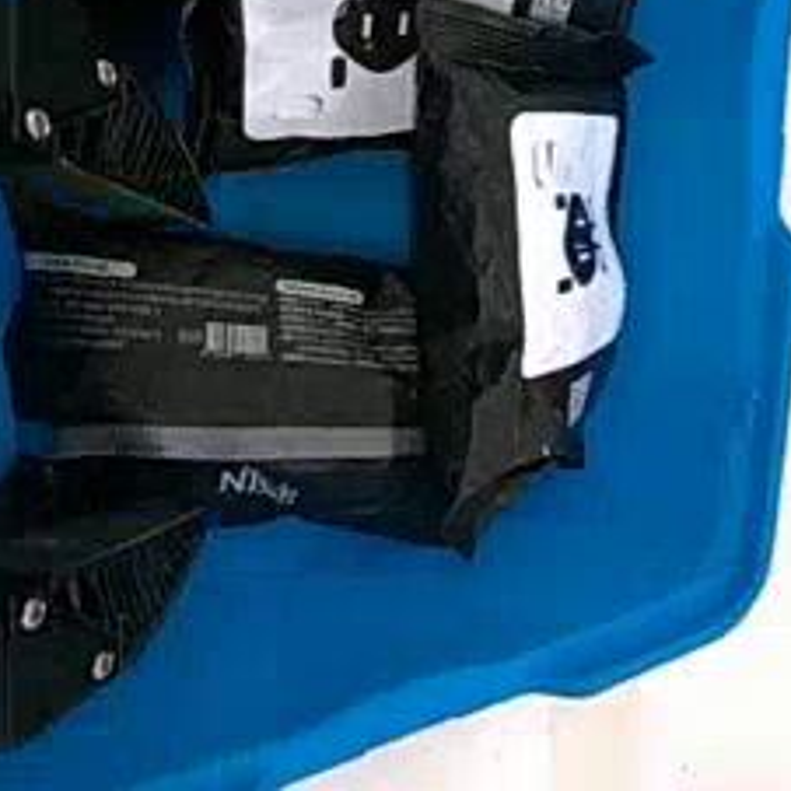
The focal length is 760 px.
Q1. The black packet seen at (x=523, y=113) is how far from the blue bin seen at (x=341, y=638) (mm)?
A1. 141

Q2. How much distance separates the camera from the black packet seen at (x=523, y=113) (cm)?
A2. 18.1

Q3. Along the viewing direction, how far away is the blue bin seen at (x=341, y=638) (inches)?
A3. 7.9

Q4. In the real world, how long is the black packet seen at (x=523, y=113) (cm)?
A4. 12.2

